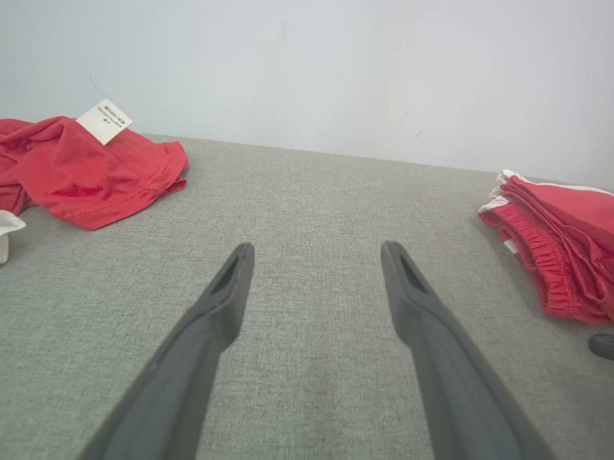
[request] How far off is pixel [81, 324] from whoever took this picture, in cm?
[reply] 17.5 cm
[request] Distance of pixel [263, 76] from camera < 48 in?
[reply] yes
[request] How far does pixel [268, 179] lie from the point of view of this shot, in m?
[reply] 0.330 m
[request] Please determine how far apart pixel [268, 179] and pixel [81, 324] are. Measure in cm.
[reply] 20.9 cm
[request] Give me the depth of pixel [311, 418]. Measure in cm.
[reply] 15.1 cm
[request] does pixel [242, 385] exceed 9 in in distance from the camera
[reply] no
